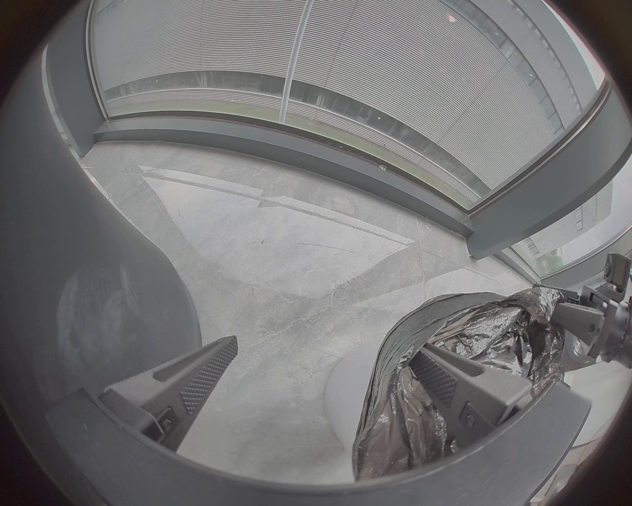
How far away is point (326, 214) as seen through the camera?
0.356m

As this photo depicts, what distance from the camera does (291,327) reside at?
255mm

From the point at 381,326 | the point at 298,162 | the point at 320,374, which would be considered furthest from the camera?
the point at 298,162

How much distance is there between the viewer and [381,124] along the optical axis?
1.093 ft

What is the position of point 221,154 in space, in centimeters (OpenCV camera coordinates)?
(-23.1, -24.4, 34.2)

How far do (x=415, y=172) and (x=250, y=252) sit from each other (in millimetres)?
493

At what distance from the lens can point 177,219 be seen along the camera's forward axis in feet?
0.855

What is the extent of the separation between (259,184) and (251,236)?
0.410 feet

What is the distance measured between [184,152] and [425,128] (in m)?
0.598

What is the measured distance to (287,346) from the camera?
0.798 ft

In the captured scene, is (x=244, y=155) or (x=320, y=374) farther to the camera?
(x=244, y=155)

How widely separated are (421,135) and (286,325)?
0.521 metres

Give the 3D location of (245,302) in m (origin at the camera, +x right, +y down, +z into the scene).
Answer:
(-0.111, 0.075, 0.250)

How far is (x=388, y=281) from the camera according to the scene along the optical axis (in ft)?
1.106

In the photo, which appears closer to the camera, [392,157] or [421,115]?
[421,115]

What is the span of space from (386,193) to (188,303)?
0.479 m

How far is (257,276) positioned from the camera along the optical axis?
10.64 inches

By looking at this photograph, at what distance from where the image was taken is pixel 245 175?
0.338 m

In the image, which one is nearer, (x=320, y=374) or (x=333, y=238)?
(x=320, y=374)

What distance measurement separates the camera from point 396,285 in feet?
1.115

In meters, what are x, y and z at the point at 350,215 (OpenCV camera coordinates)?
(0.075, -0.087, 0.373)

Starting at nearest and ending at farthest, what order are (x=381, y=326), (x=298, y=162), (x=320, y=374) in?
(x=320, y=374) < (x=381, y=326) < (x=298, y=162)

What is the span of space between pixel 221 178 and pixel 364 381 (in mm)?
488
